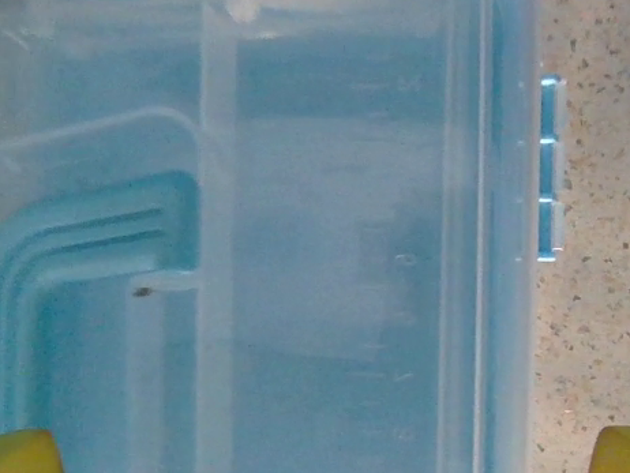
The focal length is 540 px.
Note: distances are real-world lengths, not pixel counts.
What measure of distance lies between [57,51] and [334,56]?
0.436 feet

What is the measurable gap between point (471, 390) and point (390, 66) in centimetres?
13.2

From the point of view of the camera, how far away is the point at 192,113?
0.768 feet

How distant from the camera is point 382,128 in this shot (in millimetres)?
215

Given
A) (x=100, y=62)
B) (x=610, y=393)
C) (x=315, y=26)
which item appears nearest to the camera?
(x=610, y=393)

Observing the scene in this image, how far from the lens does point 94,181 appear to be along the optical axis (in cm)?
24.4

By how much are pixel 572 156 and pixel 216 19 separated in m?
0.158

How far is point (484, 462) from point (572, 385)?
4.5 cm

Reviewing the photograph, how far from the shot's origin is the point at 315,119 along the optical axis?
0.222 m

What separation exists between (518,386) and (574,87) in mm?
117

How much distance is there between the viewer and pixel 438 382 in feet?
0.670

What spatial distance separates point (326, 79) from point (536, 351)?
13.7 centimetres

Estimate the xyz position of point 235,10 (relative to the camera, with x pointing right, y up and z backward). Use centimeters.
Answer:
(-3.5, 9.8, -23.4)

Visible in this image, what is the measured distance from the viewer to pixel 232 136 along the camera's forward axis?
0.751 ft

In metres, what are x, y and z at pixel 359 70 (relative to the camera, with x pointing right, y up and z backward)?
(0.018, 0.068, -0.220)

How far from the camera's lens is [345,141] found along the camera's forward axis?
0.219m

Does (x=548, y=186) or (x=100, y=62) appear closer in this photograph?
(x=548, y=186)

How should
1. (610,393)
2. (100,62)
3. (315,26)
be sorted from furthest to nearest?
(100,62) > (315,26) > (610,393)

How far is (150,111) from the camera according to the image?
0.786ft

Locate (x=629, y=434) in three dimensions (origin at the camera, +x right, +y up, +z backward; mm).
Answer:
(50, -32, -83)

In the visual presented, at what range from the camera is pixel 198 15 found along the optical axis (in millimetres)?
238

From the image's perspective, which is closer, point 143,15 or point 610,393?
point 610,393

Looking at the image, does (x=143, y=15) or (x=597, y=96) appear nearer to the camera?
(x=597, y=96)
